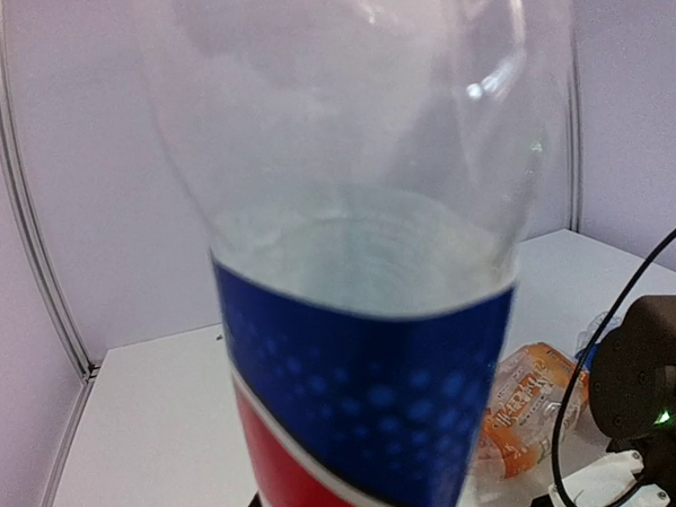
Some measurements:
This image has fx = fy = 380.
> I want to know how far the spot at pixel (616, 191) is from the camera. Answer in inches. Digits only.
29.3
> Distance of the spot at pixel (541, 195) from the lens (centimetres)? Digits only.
84.0
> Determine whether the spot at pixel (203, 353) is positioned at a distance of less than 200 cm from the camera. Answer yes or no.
yes
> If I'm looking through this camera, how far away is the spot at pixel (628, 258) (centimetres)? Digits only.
67.4
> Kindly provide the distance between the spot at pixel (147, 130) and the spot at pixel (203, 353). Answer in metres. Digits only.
0.385
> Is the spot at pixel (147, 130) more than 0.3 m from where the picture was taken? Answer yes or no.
yes
